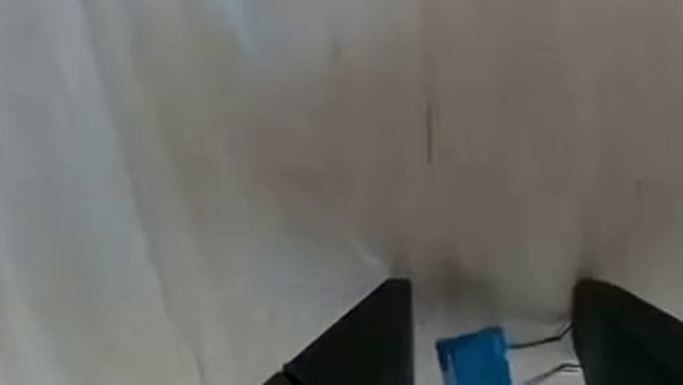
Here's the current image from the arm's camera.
> If you measured straight from pixel (251, 64) to pixel (68, 190) with a ruler, what would you get? Reply in plain English.
The distance from pixel (251, 64) to pixel (68, 190) is 3.3cm.
> the depth at pixel (251, 64)? Reply in plain English.
From where the picture was taken, pixel (251, 64) is about 9.2cm away.
> Check: pixel (240, 277) nearer than 5cm to camera? Write 1 for yes and 0 for no.
0
